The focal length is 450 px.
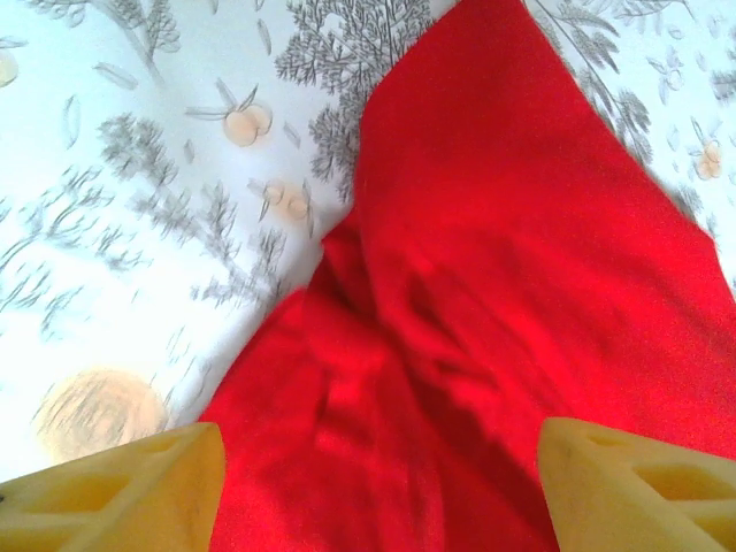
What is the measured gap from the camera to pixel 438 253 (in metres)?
0.16

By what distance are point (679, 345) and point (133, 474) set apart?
0.680ft

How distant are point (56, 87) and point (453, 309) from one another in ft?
0.46

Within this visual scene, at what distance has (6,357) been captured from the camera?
13.0 cm

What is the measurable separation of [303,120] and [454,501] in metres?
0.14

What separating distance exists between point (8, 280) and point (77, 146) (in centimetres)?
4.3

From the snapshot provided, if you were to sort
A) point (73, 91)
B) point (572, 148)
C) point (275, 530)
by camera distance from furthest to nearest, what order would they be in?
point (572, 148) → point (275, 530) → point (73, 91)

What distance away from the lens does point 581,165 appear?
0.565 ft

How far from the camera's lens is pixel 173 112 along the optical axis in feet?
0.44

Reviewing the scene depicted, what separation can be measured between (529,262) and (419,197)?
0.05m

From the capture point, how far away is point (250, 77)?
5.51 inches

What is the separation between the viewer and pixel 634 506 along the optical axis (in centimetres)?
6.1

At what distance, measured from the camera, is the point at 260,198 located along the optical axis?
14.5 cm

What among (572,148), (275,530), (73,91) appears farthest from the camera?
(572,148)

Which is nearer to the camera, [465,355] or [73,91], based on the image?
[73,91]

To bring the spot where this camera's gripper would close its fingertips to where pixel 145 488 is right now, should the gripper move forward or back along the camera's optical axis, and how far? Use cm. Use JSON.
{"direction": "back", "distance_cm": 2.8}

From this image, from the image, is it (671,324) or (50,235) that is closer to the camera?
(50,235)

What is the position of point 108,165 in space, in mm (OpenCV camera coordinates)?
(-78, -33, 132)

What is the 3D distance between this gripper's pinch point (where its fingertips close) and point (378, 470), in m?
0.07

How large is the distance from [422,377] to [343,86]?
0.336ft

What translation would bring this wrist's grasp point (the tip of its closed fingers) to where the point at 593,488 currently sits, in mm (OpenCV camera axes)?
(34, 0, -22)

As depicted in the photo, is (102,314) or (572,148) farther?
(572,148)

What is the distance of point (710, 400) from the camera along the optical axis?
0.649ft

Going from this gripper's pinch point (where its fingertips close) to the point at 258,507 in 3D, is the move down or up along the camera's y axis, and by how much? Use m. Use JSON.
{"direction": "down", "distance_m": 0.041}

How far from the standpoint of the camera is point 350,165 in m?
0.15

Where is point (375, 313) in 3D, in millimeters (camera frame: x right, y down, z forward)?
(1, 12, 153)

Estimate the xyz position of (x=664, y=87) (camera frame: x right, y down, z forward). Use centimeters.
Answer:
(12.1, -7.8, 18.4)
